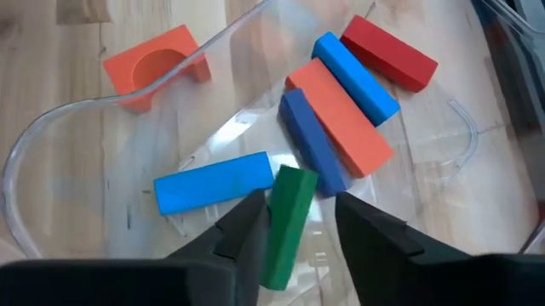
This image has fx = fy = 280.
Q: How long is the blue bar at (220, 182), in cm? No need to be exact. Just the number.
A: 8
